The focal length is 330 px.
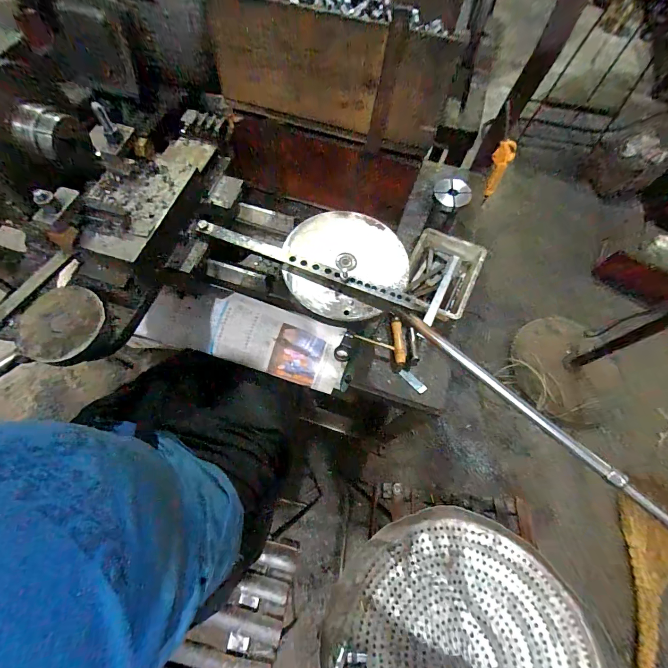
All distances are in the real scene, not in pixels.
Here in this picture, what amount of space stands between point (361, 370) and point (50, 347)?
0.44 m

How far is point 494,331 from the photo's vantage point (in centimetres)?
141.7

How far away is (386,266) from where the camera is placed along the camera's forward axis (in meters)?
0.51

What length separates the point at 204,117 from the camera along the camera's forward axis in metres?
0.55

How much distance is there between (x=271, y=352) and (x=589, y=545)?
4.521 feet

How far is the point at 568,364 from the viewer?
4.382 feet

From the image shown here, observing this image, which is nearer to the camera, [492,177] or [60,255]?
[60,255]

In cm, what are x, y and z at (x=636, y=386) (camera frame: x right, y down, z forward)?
(114.9, 20.1, 129.9)

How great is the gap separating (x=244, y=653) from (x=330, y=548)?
191 millimetres

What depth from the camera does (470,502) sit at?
1.857 ft

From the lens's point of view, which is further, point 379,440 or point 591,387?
point 591,387

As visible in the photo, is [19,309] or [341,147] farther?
[341,147]

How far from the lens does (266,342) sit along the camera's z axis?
570mm

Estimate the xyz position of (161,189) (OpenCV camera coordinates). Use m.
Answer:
(-0.239, -0.200, 0.457)

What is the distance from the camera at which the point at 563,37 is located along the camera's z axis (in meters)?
0.63

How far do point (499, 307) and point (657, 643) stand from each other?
1157mm

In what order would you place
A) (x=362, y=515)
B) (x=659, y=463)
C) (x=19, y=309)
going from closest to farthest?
(x=19, y=309) < (x=362, y=515) < (x=659, y=463)

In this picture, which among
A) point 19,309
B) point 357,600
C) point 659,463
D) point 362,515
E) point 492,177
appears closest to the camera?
point 19,309

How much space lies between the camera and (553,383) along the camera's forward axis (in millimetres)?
1364

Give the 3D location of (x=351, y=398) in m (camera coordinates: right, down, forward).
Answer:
(0.031, 0.113, 0.582)

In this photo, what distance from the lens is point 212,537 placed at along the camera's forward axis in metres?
0.45

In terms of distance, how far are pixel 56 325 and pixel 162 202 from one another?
20.4 centimetres

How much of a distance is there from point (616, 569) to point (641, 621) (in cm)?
13.6
